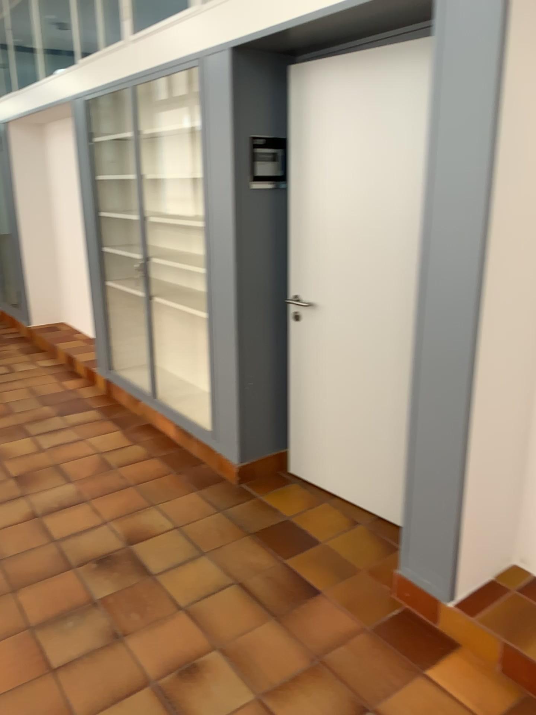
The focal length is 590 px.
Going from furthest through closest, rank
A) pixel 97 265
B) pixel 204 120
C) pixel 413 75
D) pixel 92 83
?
pixel 97 265 → pixel 92 83 → pixel 204 120 → pixel 413 75

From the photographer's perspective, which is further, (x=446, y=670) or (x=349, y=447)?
(x=349, y=447)

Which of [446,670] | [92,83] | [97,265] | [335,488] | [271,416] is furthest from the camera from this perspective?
[97,265]

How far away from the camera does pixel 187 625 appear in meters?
2.18

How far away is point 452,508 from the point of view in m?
2.10

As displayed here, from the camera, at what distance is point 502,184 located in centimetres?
186

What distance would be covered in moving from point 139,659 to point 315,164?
7.04 ft

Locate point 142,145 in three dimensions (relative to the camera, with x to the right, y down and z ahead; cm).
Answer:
(-87, -143, 414)

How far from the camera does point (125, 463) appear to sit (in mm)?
3441

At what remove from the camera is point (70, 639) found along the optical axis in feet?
6.92

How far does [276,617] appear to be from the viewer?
222 centimetres

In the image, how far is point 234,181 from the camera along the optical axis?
2.88 meters

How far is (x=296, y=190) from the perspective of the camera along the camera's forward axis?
2852mm

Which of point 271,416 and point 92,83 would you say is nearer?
point 271,416

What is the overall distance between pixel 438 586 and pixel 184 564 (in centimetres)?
105

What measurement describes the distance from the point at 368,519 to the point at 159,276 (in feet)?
7.65

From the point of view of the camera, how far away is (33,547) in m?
2.65

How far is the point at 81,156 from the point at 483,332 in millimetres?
3361

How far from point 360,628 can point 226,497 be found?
43.6 inches

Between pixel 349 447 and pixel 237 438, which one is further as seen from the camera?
pixel 237 438

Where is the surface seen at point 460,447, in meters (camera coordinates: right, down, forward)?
(0.66, 0.33, 2.01)

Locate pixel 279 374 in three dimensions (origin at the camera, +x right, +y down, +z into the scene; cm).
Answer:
(7, 14, 326)

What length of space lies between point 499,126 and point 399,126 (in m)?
0.63
